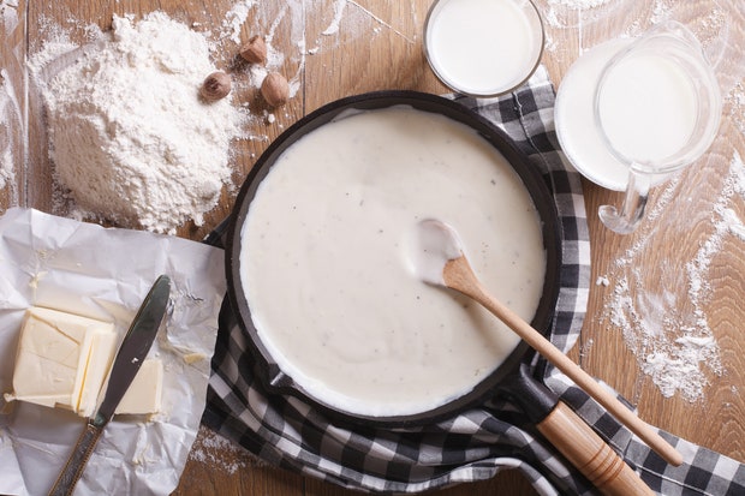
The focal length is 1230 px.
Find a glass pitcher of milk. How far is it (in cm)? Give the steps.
Position in the image: (654, 112)
Edges: (625, 232), (678, 23)
Size in pixels = sqrt((678 - 625)**2 + (232 - 23)**2) = 216 px
True size ~ 16.1 cm
Distance = focal length * true size / size in pixels = 1230 * 16.1 / 216 = 91.7 cm
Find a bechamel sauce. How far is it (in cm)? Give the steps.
Position in the image: (368, 266)
Edges: (339, 407), (433, 114)
Size in pixels = sqrt((433 - 339)**2 + (407 - 114)**2) = 308 px
True size ~ 23.4 cm
Distance = focal length * true size / size in pixels = 1230 * 23.4 / 308 = 93.4 cm
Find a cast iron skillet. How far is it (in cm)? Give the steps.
Position in the image: (519, 351)
Edges: (262, 156), (553, 399)
Size in pixels = sqrt((553 - 262)**2 + (399 - 156)**2) = 379 px
True size ~ 28.6 cm
Distance = focal length * true size / size in pixels = 1230 * 28.6 / 379 = 92.8 cm
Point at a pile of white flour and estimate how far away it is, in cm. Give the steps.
Position in the image: (139, 127)
Edges: (125, 17), (156, 231)
Size in pixels = sqrt((156 - 125)**2 + (231 - 17)**2) = 216 px
True size ~ 17.0 cm
Distance = focal length * true size / size in pixels = 1230 * 17.0 / 216 = 96.8 cm
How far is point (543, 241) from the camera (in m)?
0.930
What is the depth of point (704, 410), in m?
0.981
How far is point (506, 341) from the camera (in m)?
0.930
